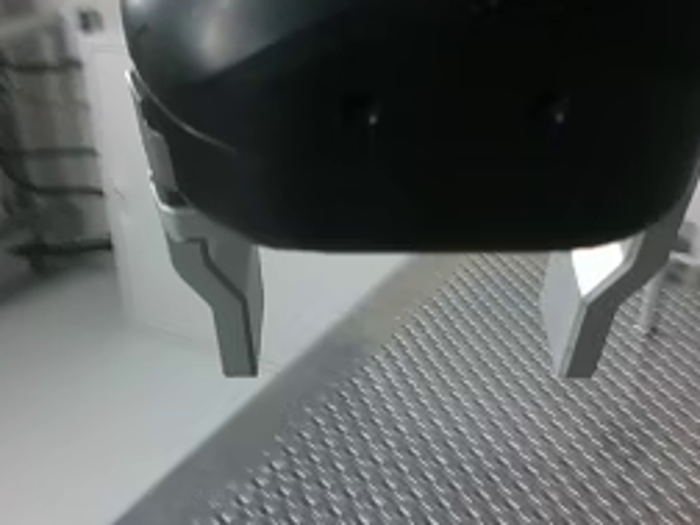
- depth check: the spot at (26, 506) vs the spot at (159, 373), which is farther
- the spot at (159, 373)
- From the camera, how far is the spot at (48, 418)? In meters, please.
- 1.77 meters
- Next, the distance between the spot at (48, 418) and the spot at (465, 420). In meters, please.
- 1.36 meters
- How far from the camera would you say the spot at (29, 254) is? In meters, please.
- 2.26 meters
